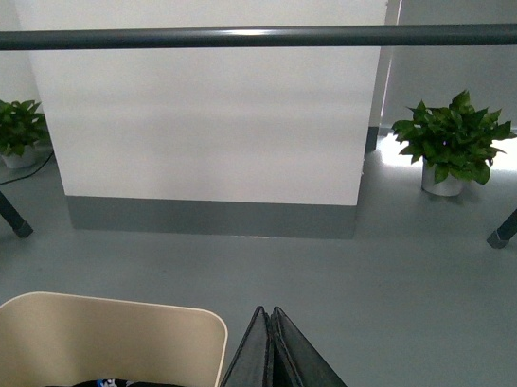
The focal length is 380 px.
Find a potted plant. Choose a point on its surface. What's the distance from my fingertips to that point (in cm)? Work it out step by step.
Where the fingertips would meet: at (258, 316), depth ≈ 10.0 cm
Potted plant: at (454, 136), depth ≈ 125.7 cm
Ahead = object depth − fingertip depth = 125.7 − 10.0 = 115.7 cm
Right of the fingertips ≈ 75.0 cm
Down from the fingertips ≈ -34.3 cm
Distance = √(ahead² + right² + down²) = √(115.7² + 75.0² + (-34.3)²) = 142.1 cm
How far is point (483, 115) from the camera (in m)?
1.268
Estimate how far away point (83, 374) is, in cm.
67.2
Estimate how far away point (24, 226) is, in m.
1.196
